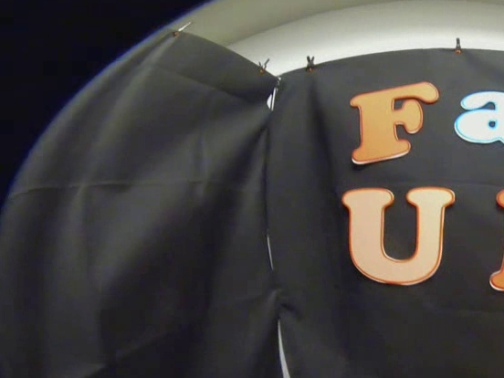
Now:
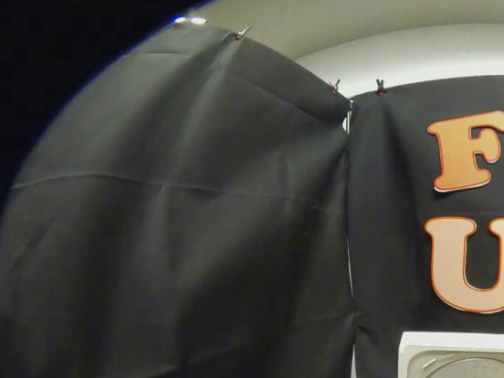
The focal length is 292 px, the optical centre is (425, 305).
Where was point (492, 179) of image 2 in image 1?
[412, 149]
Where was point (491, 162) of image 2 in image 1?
[412, 132]
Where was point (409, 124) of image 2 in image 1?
[333, 99]
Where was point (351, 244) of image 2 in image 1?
[271, 221]
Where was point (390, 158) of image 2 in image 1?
[310, 131]
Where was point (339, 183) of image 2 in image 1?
[258, 159]
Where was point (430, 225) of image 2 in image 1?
[347, 198]
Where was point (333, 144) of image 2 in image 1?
[254, 122]
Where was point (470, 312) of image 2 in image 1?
[390, 284]
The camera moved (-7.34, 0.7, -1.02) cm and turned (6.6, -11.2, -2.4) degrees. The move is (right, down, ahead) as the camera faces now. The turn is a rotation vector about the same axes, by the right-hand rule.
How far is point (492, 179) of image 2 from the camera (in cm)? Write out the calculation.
In image 1: (412, 149)
Lens distortion: too large to triangulate
Depth ≈ 77.6 cm
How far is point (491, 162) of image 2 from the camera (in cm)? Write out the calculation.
In image 1: (412, 132)
Lens distortion: too large to triangulate
Depth ≈ 76.7 cm
